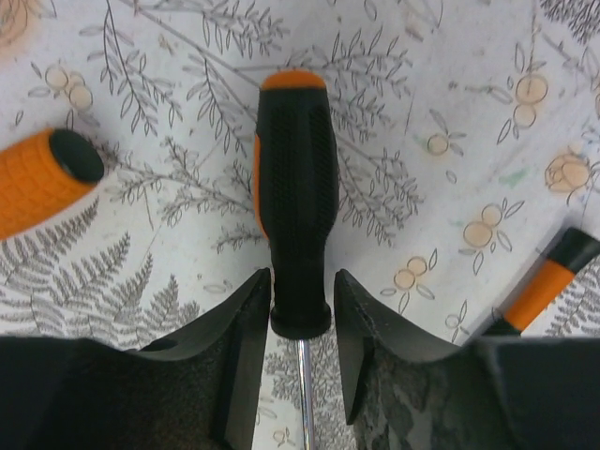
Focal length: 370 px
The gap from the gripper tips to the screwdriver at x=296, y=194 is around 0.041m.
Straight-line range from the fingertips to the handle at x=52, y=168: 0.095m.
